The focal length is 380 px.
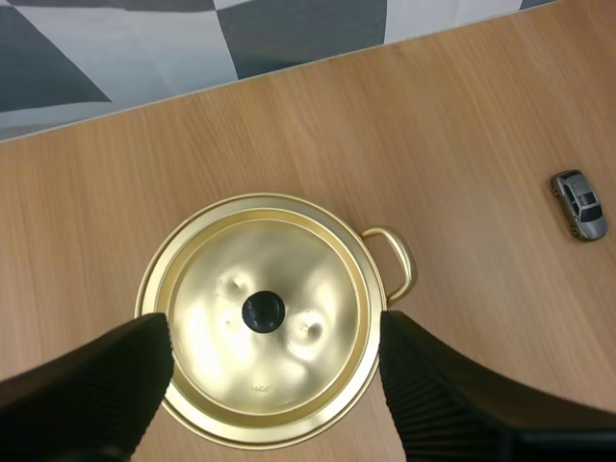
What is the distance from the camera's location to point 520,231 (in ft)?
1.14

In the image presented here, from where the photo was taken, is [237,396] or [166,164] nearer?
[237,396]

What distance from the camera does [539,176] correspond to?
1.179ft

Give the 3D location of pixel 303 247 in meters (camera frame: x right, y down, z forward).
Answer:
(-0.008, 0.013, 0.280)

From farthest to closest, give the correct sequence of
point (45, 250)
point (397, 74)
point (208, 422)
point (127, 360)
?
point (397, 74) > point (45, 250) > point (208, 422) > point (127, 360)

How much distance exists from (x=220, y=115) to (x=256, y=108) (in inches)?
1.43

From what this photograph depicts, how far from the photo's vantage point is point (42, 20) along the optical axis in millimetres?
302

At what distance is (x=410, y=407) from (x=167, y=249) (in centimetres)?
22.7

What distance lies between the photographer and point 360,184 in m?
0.36

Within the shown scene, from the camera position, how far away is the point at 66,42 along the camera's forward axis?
1.063 ft

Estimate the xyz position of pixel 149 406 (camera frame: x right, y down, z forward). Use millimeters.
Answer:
(-46, 50, 104)

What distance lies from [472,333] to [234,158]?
0.27m

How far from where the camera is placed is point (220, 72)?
37.3cm

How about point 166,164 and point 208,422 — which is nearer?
point 208,422

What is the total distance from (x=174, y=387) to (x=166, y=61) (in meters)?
0.29

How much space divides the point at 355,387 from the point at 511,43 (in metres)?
0.38

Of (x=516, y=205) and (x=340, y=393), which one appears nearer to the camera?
(x=340, y=393)

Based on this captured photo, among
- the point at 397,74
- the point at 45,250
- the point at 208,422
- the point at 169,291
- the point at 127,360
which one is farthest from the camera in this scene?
the point at 397,74

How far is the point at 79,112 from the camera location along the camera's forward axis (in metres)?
0.41

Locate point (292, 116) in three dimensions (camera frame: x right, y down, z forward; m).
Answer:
(-0.023, -0.113, 0.373)

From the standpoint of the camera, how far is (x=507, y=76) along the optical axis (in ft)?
1.26

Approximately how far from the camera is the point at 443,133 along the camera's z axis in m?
0.37

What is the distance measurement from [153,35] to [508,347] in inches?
16.22
